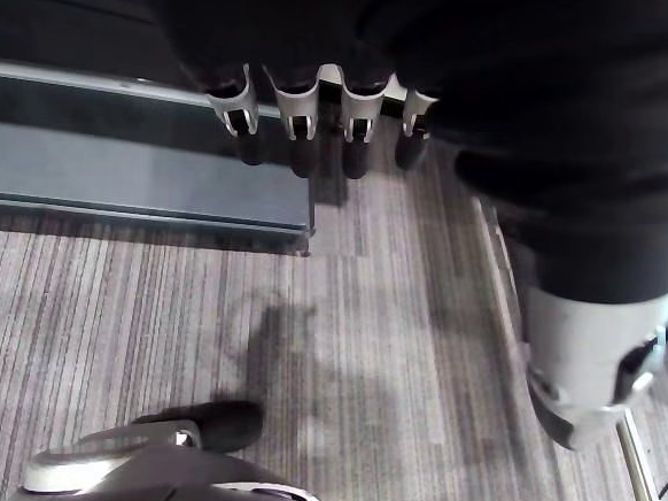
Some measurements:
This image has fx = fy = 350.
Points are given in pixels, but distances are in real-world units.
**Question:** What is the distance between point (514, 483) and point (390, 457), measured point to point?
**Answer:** They're about 263mm apart.

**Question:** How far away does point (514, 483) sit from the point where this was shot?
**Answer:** Its depth is about 651mm.

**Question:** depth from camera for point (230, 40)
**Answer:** It's about 76mm away.

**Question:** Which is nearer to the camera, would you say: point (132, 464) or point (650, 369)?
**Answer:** Looks like point (650, 369).

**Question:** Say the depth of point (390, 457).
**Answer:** The depth is 600mm.

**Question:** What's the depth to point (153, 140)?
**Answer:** It's about 515mm away.

